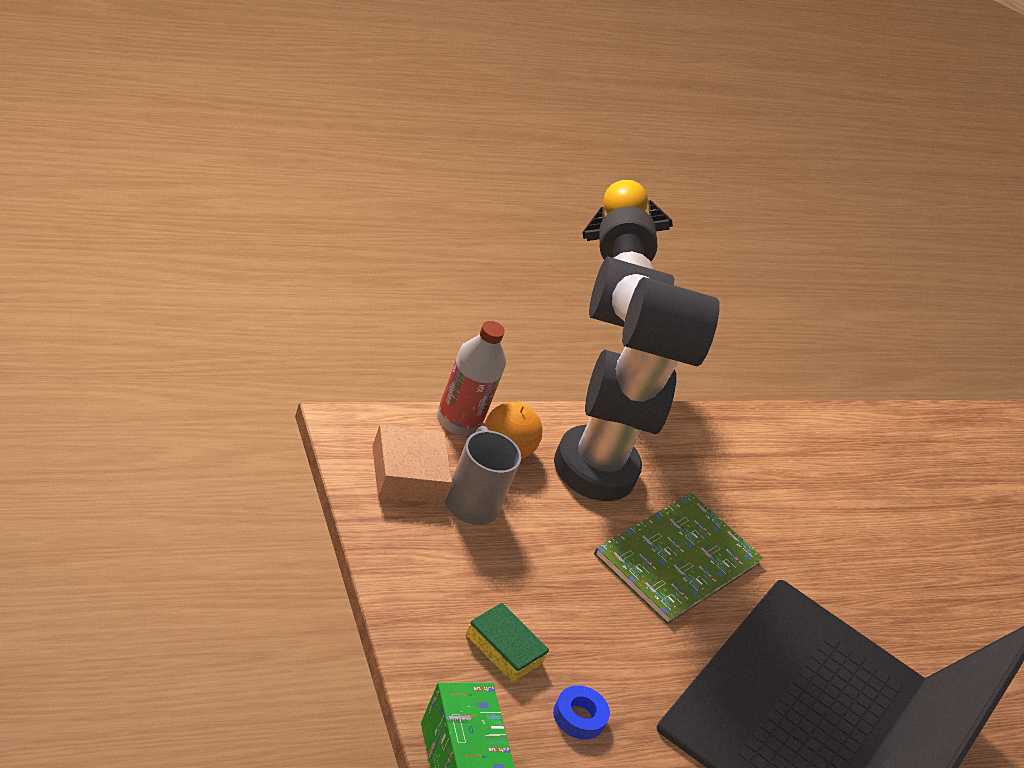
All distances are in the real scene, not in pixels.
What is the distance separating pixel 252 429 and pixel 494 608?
1103mm

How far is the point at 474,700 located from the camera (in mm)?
2053

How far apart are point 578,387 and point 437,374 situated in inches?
11.19

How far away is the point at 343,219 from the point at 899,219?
1393mm

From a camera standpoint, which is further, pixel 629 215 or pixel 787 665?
pixel 629 215

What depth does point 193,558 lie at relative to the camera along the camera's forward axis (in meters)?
2.975

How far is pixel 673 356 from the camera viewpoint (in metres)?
2.258

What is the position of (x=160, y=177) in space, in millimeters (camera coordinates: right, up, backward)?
(-696, 409, -3657)

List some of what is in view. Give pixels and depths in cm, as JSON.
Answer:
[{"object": "box", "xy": [411, 464], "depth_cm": 234.5}, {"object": "bottle", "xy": [473, 381], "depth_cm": 240.9}]

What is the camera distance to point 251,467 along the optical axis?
3.158 meters

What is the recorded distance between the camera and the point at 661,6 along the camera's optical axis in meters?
4.755

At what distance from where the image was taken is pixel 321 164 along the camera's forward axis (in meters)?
3.842

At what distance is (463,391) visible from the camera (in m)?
2.424

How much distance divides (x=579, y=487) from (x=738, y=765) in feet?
1.468

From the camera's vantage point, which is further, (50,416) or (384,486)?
(50,416)

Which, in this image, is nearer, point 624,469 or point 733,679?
point 733,679

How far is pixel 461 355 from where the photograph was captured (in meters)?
2.408

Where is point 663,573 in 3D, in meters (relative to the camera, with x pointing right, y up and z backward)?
(0.195, -0.244, -2.377)
